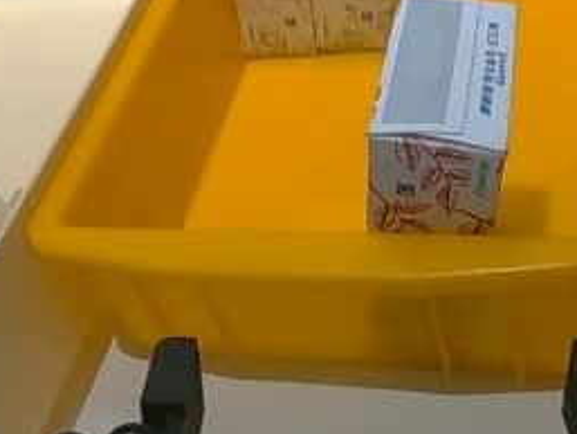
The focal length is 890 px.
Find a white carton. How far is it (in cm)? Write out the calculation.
Pixel: (441, 124)
Opposite edges: (375, 110), (511, 119)
Size in pixels = sqrt((511 - 375)^2 + (119 - 110)^2) = 136 px
True size ≈ 3.5 cm
Distance from the camera = focal length * true size / size in pixels = 890 * 3.5 / 136 = 22.9 cm
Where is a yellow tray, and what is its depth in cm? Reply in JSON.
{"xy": [200, 212], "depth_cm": 36.3}
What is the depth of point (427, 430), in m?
0.282
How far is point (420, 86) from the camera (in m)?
0.230
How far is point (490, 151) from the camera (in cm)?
21.7
